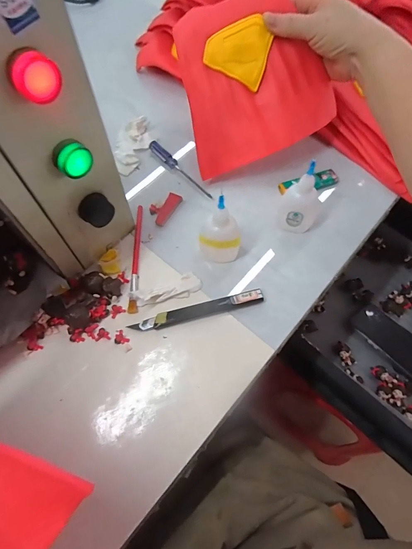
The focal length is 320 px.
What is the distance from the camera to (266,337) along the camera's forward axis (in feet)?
1.121

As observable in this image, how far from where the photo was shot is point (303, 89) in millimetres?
390

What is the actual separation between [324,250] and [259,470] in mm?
301

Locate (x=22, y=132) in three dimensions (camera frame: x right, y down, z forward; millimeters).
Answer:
(-130, -101, 230)

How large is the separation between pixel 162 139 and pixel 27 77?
29.1 centimetres

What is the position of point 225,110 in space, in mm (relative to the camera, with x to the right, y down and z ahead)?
(24, -202, 400)

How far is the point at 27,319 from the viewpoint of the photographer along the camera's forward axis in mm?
342

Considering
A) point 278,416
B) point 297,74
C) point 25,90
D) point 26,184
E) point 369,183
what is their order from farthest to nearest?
1. point 278,416
2. point 369,183
3. point 297,74
4. point 26,184
5. point 25,90

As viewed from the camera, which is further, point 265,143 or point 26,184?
point 265,143

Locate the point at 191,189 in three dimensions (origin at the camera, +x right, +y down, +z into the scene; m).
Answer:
(-0.019, -0.113, 0.428)

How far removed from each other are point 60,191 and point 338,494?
479 millimetres

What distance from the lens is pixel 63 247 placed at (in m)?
0.326

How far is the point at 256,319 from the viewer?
0.352 m

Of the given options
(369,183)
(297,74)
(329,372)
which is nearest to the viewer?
(297,74)

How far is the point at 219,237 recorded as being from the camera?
341mm

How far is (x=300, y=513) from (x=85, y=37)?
772 millimetres

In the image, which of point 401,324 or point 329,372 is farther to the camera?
point 401,324

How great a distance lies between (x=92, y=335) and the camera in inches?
13.42

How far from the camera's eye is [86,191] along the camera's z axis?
30.9 cm

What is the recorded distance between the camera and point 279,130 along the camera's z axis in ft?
1.318

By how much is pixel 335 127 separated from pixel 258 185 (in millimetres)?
143

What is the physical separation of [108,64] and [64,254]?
39.2 centimetres

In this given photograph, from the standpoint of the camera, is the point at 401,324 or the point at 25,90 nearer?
the point at 25,90
